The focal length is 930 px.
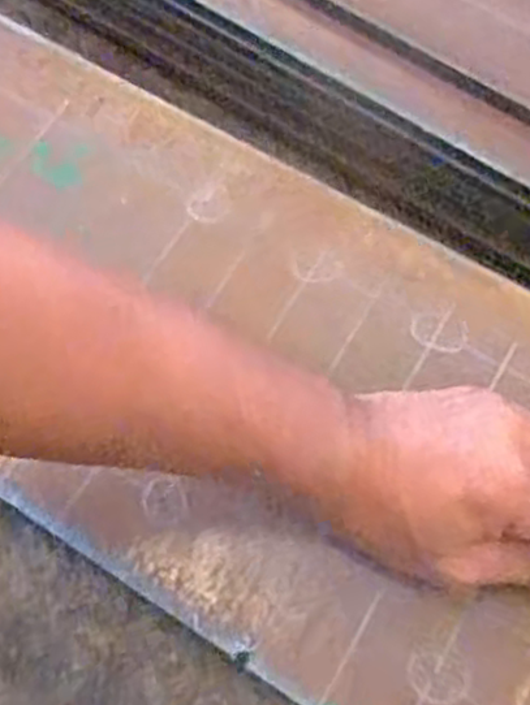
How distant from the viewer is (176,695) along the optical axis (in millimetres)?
531

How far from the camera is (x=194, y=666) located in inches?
21.00

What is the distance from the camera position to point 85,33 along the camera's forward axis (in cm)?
62.7

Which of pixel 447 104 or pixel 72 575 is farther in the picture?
pixel 72 575

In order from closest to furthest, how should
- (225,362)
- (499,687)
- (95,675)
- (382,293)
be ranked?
(225,362)
(499,687)
(382,293)
(95,675)

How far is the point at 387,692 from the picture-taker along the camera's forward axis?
41.0cm

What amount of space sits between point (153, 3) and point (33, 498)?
0.294m

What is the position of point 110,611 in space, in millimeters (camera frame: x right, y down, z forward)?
(-87, 145, 543)

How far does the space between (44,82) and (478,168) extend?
0.246 m

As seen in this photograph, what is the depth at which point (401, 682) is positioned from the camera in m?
0.411

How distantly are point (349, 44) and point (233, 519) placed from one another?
257 mm

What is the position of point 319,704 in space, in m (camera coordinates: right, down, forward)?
(0.023, 0.146, 0.409)

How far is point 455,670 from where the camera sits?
16.19 inches

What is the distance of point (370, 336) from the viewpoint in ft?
1.543

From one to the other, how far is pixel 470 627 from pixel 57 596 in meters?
0.247

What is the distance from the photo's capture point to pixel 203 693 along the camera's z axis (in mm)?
531

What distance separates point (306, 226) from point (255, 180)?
0.124 ft

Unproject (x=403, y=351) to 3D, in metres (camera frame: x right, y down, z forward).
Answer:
(0.069, -0.001, 0.468)

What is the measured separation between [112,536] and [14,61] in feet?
0.895

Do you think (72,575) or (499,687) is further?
(72,575)

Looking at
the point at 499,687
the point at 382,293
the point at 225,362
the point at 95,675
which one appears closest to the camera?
the point at 225,362

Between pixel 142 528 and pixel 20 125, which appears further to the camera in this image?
pixel 20 125

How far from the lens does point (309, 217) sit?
47.8 centimetres
